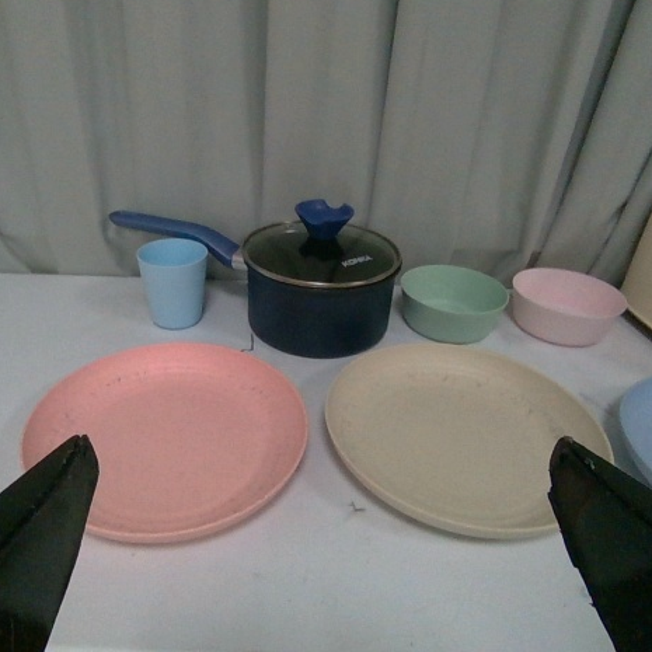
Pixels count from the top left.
<question>Where should a robot be, right or left of the light blue cup at [171, 262], to push it away from the side edge of the picture it's nearest?
Options: left | right</question>
<answer>left</answer>
<question>Say someone nudges the beige plate at [446, 428] straight toward the middle of the picture. Would it slide left or right?
Options: left | right</question>
<answer>left</answer>
<question>With only a small cloth at hand, which would be easier to cover completely, the pink plate at [197, 428] or the light blue cup at [171, 262]?
Options: the light blue cup | the pink plate</question>
<answer>the light blue cup</answer>
<question>If the camera can't move and both are equally far away, which of the pink plate at [197, 428] or the light blue cup at [171, 262] would need a more telephoto setting to fill the picture?
Options: the pink plate | the light blue cup</question>
<answer>the light blue cup</answer>
